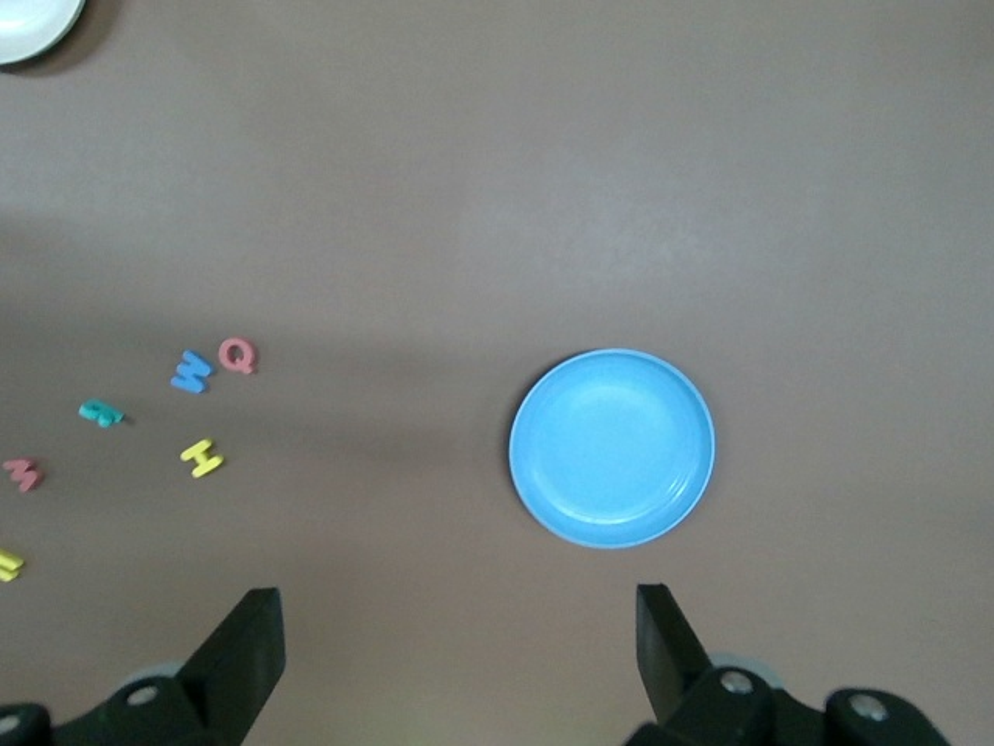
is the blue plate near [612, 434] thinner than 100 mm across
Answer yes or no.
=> No
